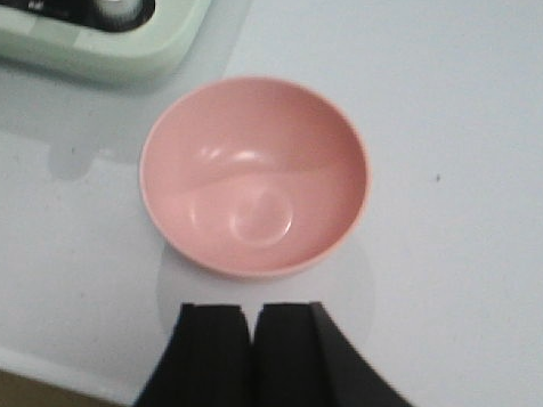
Q1. Quick one: pixel [349, 359] nearer the lens than pixel [388, 310]? Answer in JSON.
A1. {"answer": true}

Q2. Pixel [103, 263] closer than pixel [293, 390]? Answer in JSON.
A2. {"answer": false}

Q3. What's the distance to pixel [242, 349] from the camera position, in mm? No need to be exact. Answer in JSON.
A3. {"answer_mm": 95}

Q4. which one is more distant pixel [454, 41] or pixel [78, 51]
Answer in JSON.
A4. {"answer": "pixel [454, 41]"}

Q5. Please compute the straight-line distance between pixel [103, 263] and pixel [242, 349]. I need it in mm. No need to be exact. Answer in JSON.
A5. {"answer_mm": 279}

